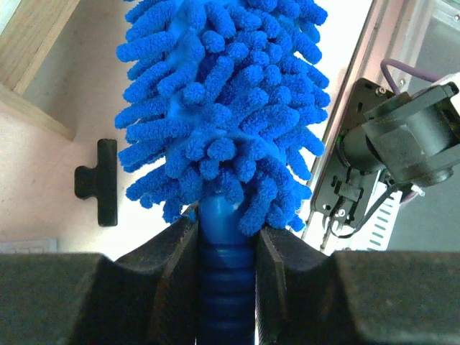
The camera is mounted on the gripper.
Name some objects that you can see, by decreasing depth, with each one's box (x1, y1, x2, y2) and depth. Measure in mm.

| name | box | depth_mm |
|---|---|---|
| black plastic part | [74, 139, 118, 226] | 319 |
| wooden frame | [0, 0, 79, 140] | 217 |

